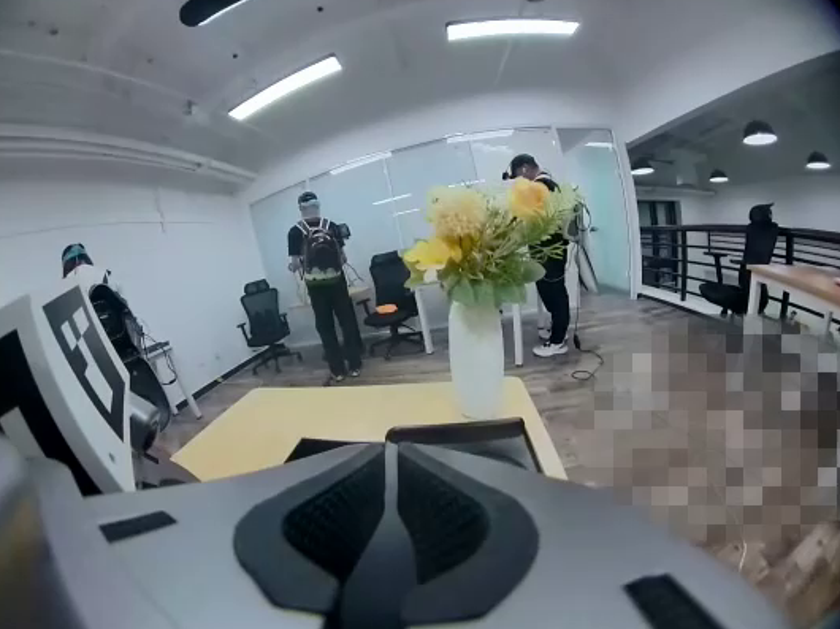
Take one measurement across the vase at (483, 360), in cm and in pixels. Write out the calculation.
Physical size ≈ 6.0 cm
Edges: (450, 360), (503, 360)
Apparent size = 503 - 450 = 53 px
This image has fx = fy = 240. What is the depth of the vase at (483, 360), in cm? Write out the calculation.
Distance from the camera = focal length × physical size / apparent size = 240 × 6.0 / 53 = 27.2 cm
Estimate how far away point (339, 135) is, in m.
2.593
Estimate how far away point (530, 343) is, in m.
2.022
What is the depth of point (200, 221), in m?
2.471
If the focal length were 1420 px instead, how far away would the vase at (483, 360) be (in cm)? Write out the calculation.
Distance from the camera = focal length × physical size / apparent size = 1420 × 6.0 / 53 = 160.8 cm
